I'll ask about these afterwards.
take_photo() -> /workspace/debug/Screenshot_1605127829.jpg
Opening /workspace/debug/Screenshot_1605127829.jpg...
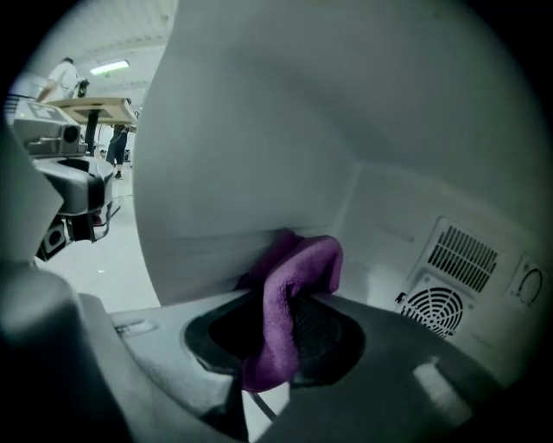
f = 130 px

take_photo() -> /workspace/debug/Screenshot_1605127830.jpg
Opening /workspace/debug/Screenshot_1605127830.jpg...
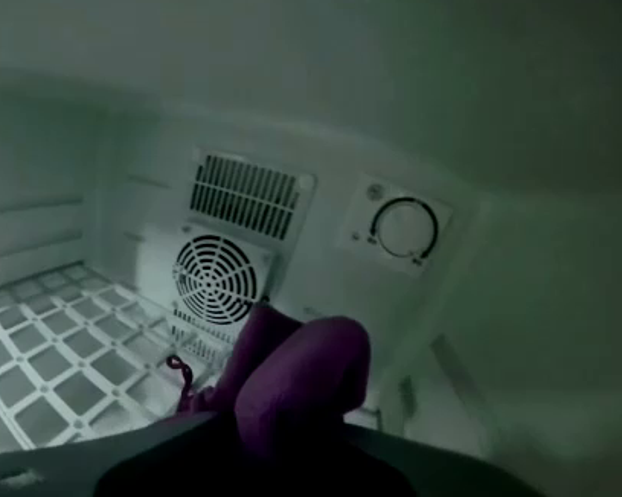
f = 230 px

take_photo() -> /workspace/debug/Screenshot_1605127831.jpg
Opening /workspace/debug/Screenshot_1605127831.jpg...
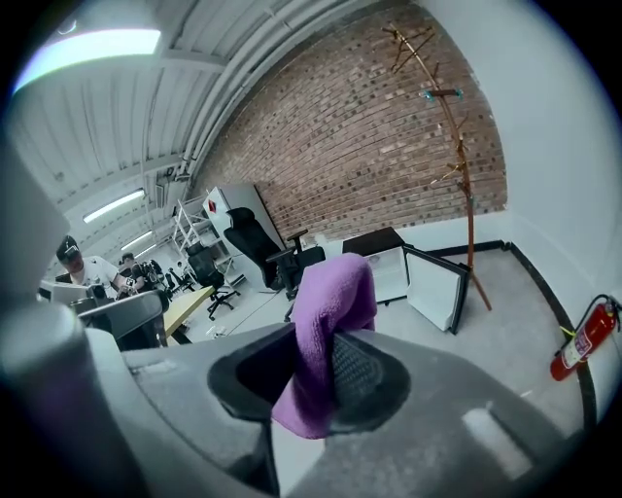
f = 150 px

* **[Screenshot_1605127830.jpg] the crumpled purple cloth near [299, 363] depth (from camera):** 82 millimeters.
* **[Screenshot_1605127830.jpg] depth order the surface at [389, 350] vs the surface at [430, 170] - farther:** The surface at [389, 350].
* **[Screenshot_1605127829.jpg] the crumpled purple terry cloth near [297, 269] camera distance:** 92 millimeters.
